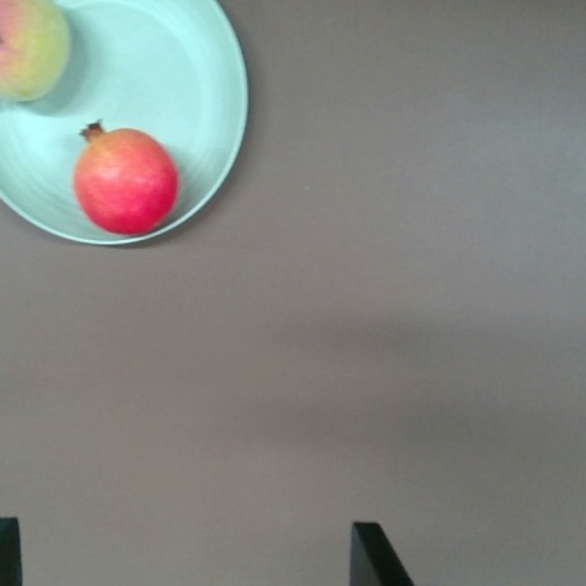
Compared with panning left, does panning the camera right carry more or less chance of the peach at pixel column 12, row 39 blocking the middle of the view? less
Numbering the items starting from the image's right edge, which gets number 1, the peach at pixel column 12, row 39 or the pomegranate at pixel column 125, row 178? the pomegranate
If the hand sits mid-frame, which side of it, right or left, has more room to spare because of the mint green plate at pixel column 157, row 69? right
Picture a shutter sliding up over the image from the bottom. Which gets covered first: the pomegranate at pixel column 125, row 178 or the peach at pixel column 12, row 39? the pomegranate
